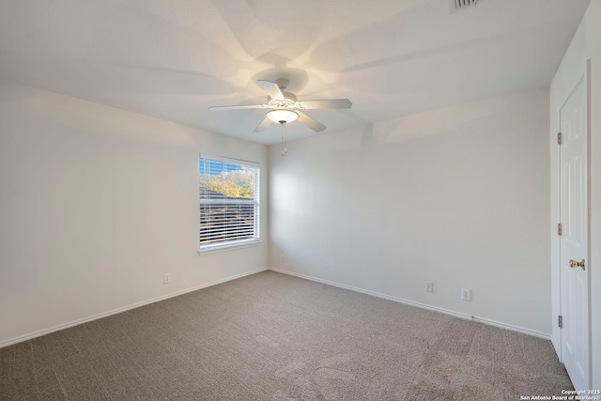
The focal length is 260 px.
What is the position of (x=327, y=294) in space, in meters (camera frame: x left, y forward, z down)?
(-0.38, 3.71, 1.33)

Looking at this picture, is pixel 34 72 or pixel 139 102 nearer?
pixel 34 72

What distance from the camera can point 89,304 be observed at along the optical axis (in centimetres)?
288

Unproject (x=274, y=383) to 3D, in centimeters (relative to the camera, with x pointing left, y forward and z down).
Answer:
(19, 190, 133)

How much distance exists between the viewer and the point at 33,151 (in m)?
2.52

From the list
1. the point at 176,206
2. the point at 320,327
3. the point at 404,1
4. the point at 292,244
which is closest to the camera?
the point at 404,1

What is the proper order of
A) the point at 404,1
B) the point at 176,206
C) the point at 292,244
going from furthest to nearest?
1. the point at 292,244
2. the point at 176,206
3. the point at 404,1

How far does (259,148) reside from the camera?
4832 mm

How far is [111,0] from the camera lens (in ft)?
4.85

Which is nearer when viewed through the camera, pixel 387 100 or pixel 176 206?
pixel 387 100

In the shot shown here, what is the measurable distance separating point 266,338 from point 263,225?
8.50 ft

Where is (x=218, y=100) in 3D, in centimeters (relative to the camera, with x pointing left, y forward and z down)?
(89, 284, -108)

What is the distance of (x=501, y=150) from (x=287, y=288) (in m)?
3.17

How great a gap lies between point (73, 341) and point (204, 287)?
5.35ft

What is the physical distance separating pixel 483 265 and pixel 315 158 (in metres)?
2.67

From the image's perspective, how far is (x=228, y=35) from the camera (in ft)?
5.75

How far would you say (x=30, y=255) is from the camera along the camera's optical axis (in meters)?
2.51

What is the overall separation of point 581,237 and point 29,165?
4.51 m

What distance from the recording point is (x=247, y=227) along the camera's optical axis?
15.6 ft

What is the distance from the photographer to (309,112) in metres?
3.24

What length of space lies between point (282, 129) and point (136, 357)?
3.16m

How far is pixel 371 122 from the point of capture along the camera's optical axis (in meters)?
3.62

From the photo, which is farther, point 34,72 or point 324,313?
point 324,313
